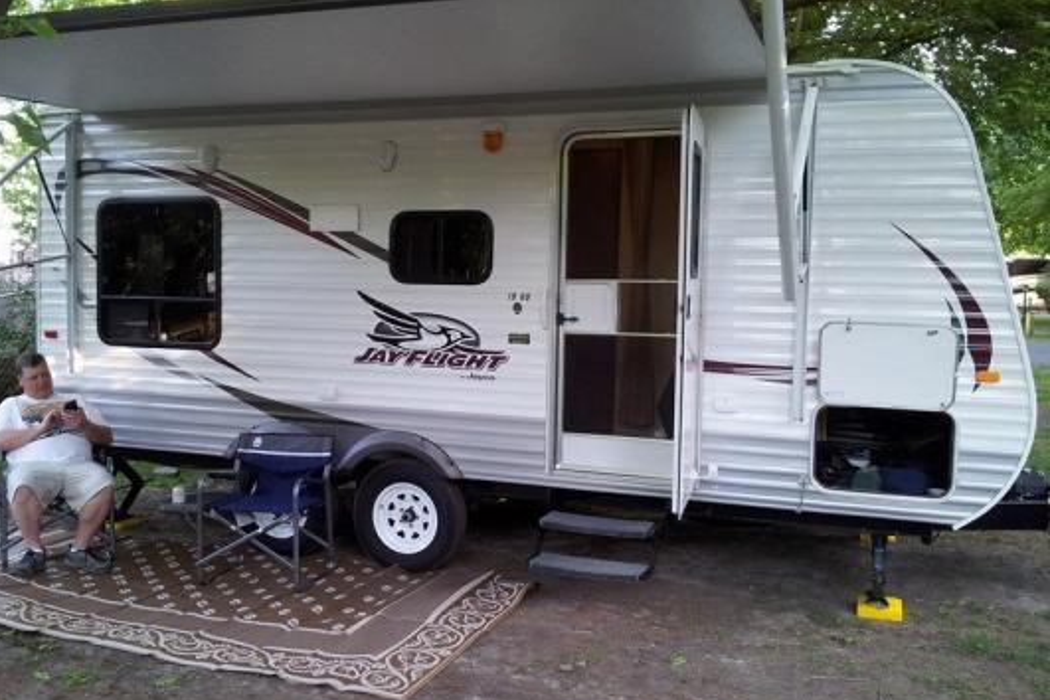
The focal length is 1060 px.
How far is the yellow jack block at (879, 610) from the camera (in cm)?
491.0
